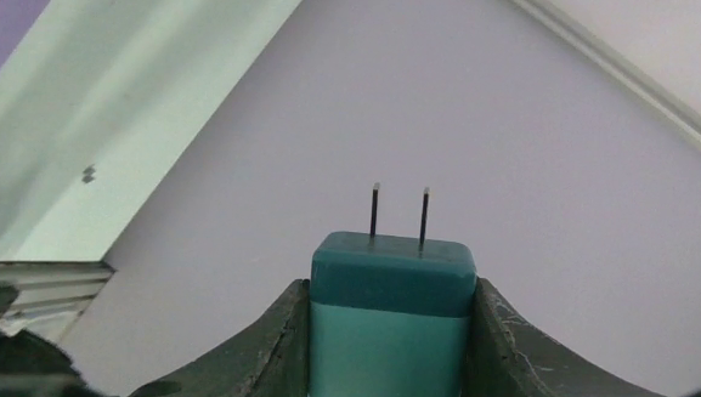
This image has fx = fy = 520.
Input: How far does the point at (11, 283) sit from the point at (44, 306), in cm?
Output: About 12.8 centimeters
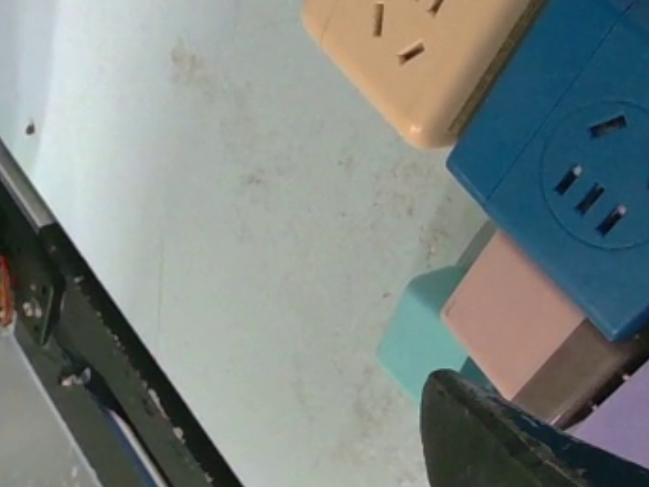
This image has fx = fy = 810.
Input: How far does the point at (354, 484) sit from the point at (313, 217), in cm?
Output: About 11.7 centimeters
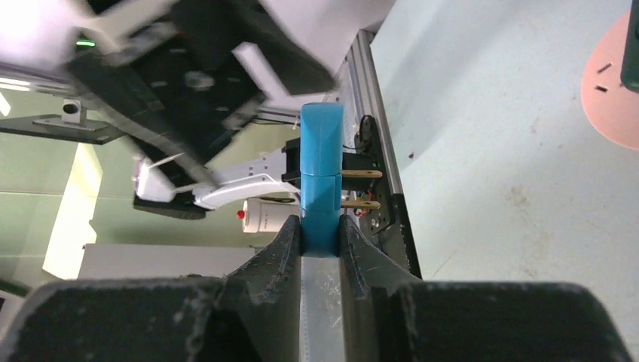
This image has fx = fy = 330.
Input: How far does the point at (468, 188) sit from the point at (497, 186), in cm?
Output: About 3.8 centimeters
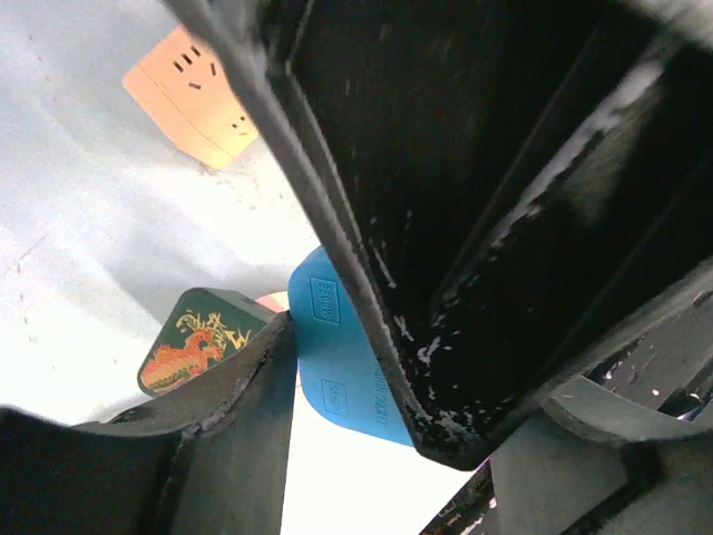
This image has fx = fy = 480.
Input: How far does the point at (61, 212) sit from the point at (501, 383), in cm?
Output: About 34.4 centimeters
